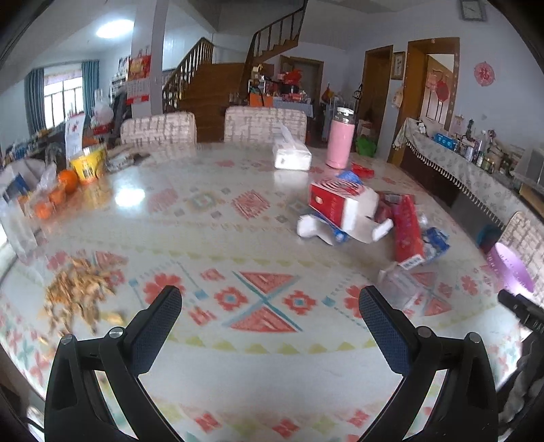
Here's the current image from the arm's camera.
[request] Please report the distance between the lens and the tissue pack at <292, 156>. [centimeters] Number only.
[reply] 52.6
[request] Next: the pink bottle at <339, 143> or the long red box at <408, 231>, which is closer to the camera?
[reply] long red box
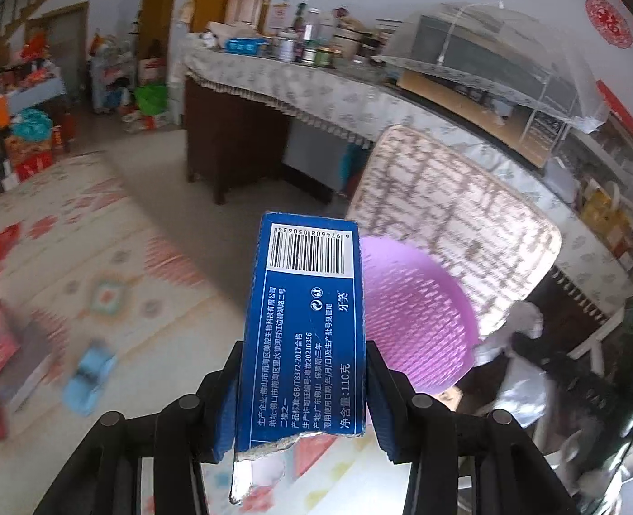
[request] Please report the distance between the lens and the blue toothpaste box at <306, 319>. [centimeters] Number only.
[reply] 10.4
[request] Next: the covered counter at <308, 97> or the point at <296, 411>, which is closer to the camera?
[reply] point at <296, 411>
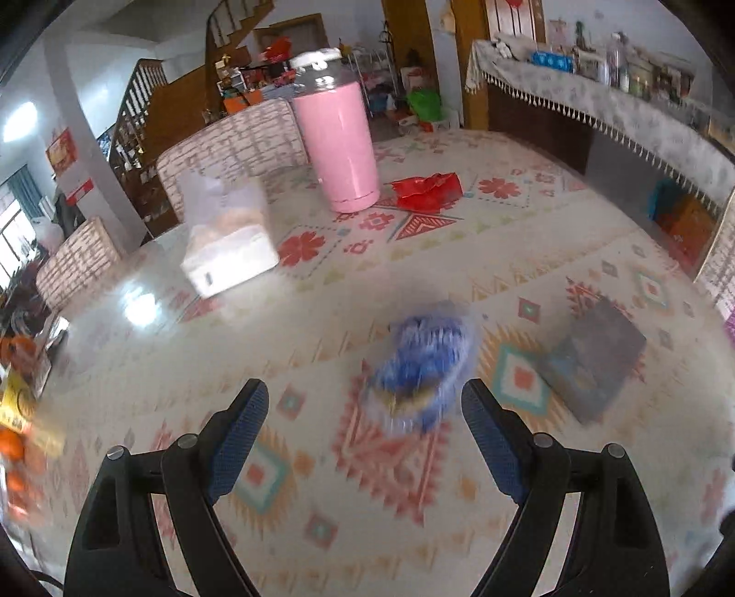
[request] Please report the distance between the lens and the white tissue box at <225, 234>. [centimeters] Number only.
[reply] 23.1
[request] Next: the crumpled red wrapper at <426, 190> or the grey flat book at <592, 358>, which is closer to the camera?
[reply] grey flat book
